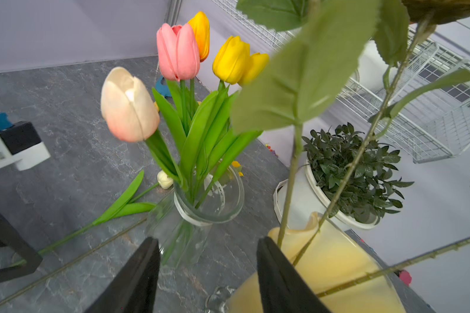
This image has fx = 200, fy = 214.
How far does the TCP still need to travel forward to reach the level of the yellow tulip seen at (231, 60)? Report lengths in meters. Number only. 0.156
to reach the cream tulip seen at (128, 106) the gripper should move how much each direction in its frame
Report lengths in meters. Number only. Count right and down and forward as positive. [-0.049, -0.049, +0.055]
The gripper needs to line up with the yellow tulip seen at (231, 60); what side-to-side move does that take? Report lengths in meters. Number only. Use signs: + is right. +0.024
Tell me the distance from the viewpoint to the pink tulip seen at (178, 52). Report lengths in meters. Number only. 0.157
how much do we shift the wrist sideways to center the fingers on the pink tulip seen at (178, 52)
Report lengths in meters. Number only. Count right as positive. -0.024
